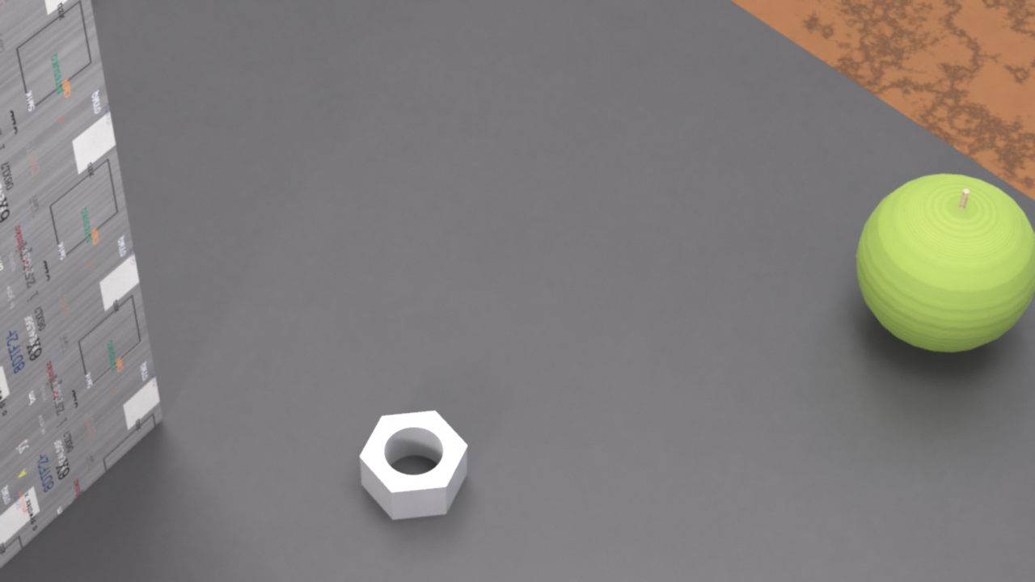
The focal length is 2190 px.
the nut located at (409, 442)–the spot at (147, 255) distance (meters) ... 0.164
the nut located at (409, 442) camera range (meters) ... 0.920
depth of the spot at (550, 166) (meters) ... 1.036
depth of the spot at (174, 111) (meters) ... 1.054
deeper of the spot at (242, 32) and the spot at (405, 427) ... spot at (242, 32)
